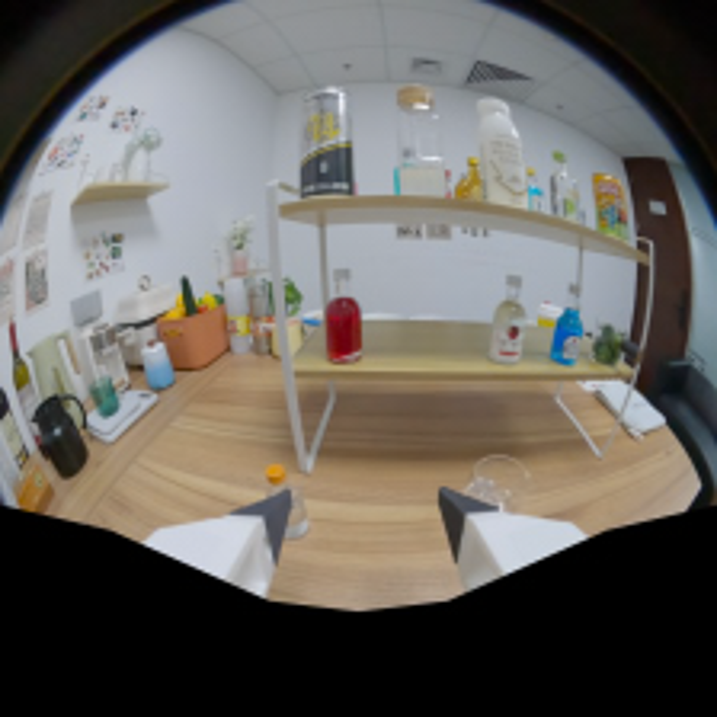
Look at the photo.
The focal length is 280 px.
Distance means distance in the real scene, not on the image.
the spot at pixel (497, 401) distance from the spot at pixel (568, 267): 215.5 centimetres
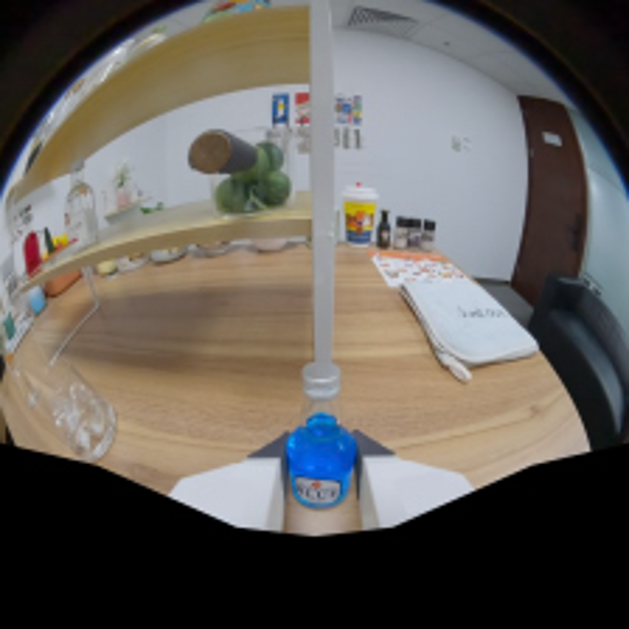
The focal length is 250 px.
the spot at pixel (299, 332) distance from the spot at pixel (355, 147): 183.7 centimetres
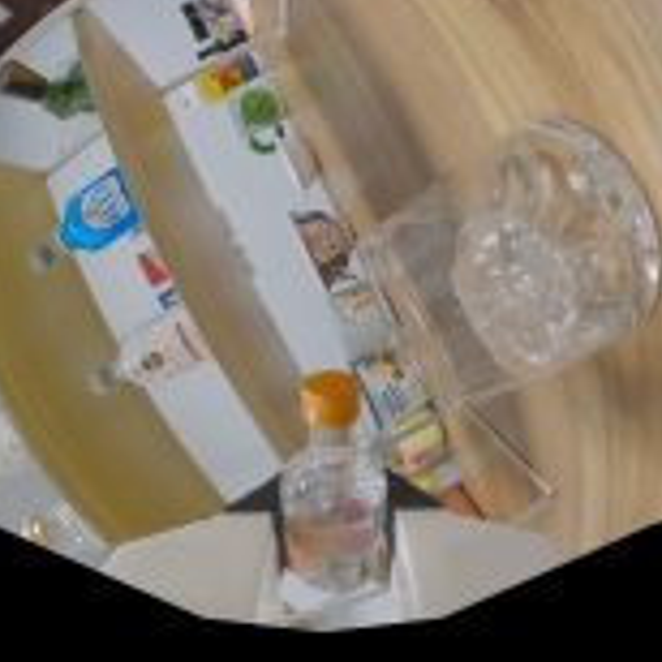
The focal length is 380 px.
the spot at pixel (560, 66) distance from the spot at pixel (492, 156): 4.1 centimetres
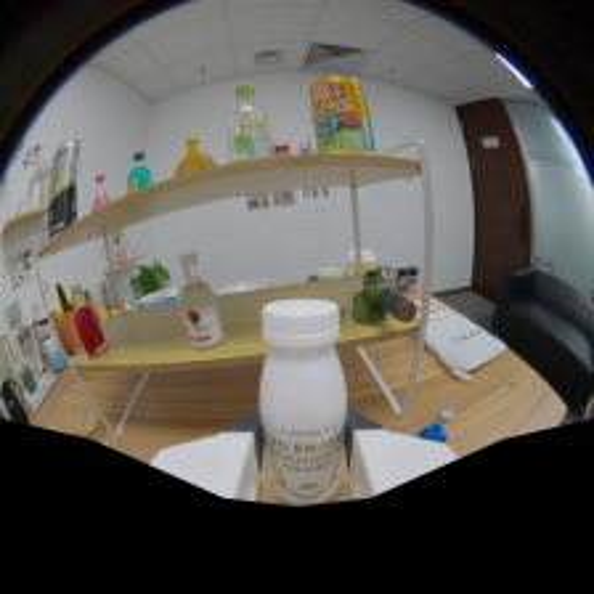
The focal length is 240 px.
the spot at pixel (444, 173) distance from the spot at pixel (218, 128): 236.9 centimetres
